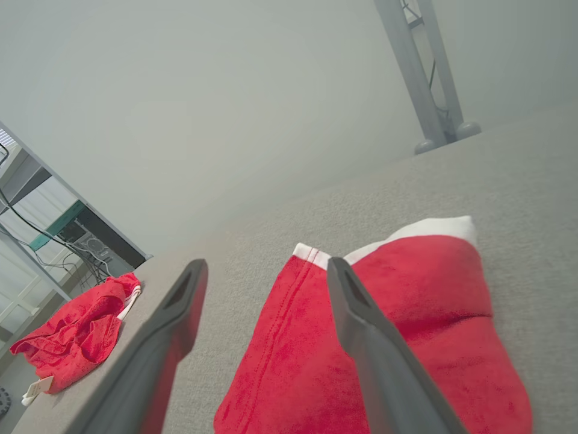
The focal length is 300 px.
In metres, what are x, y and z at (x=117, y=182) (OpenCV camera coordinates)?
(-0.504, -0.100, 0.836)

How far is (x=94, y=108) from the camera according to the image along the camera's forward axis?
0.698m

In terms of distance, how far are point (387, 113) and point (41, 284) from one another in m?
2.655

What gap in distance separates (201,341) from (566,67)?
661 millimetres

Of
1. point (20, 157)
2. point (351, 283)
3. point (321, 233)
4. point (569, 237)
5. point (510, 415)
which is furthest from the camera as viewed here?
point (20, 157)

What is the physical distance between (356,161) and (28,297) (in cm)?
257.6

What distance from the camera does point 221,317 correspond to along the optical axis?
29.1 cm

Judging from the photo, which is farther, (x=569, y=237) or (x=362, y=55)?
(x=362, y=55)

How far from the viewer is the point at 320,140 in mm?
647

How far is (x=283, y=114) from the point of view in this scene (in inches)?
24.79

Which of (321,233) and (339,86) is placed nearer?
(321,233)

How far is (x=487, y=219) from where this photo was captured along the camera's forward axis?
22.1cm

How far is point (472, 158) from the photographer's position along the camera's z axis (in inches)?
11.58

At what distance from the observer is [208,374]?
24.1 centimetres

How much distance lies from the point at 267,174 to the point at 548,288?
607mm

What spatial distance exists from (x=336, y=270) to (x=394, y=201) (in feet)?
0.717

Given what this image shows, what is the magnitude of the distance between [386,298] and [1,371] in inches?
108.06

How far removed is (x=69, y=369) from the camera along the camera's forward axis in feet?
1.181

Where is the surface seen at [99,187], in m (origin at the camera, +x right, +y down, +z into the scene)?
(-0.577, -0.092, 0.859)

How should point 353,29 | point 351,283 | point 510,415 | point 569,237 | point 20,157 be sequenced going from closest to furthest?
point 351,283, point 510,415, point 569,237, point 353,29, point 20,157

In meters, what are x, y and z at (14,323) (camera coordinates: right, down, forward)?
(-1.990, 0.764, 1.889)

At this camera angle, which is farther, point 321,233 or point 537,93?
point 537,93

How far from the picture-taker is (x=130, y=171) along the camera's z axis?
80.0 centimetres
